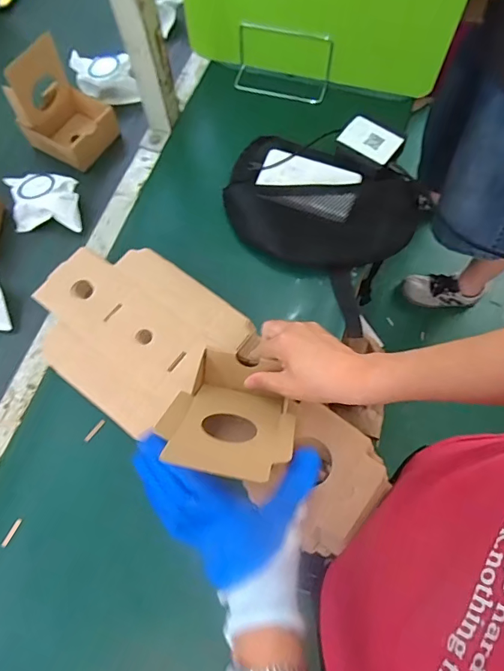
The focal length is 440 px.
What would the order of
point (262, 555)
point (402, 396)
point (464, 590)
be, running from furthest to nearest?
point (402, 396)
point (262, 555)
point (464, 590)

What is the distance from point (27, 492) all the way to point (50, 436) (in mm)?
68

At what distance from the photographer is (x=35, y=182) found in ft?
2.173

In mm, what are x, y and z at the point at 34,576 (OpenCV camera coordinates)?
(-244, 270, 497)

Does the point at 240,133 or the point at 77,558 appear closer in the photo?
the point at 77,558

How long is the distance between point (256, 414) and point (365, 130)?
450mm

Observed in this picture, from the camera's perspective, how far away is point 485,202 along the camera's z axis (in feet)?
3.294

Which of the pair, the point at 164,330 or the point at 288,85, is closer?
the point at 164,330

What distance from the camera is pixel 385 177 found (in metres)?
0.622

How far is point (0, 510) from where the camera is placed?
51.9 centimetres

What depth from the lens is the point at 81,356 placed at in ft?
1.765

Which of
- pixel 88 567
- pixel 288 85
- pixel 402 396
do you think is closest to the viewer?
pixel 402 396

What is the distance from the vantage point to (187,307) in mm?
555

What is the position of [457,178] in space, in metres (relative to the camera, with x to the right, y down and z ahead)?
(0.451, -0.344, 0.973)

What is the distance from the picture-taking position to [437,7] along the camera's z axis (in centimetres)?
57.3

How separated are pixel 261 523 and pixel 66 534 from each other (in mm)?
286

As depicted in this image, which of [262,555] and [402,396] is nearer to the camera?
[262,555]

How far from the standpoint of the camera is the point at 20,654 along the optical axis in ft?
1.538

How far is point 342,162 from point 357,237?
4.59 inches

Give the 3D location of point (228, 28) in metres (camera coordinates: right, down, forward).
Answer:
(-0.038, -0.498, 0.718)

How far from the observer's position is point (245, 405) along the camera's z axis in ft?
1.514

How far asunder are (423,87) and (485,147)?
0.269 metres

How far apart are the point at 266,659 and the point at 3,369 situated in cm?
48.7
